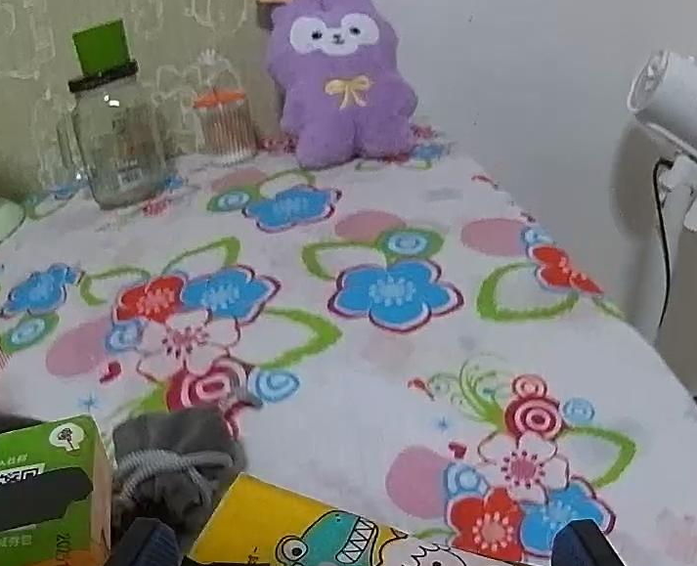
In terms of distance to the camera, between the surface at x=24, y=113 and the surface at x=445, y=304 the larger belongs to the surface at x=24, y=113.
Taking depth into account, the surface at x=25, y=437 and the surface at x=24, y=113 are 0.643 m apart.
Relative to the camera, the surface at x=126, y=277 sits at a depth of 0.441 m.
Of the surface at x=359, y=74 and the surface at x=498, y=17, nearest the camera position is the surface at x=359, y=74.
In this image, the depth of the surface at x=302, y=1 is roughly 0.618 m.
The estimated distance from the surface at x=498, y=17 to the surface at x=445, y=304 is 0.497 m.
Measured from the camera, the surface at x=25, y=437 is 0.145 m away.
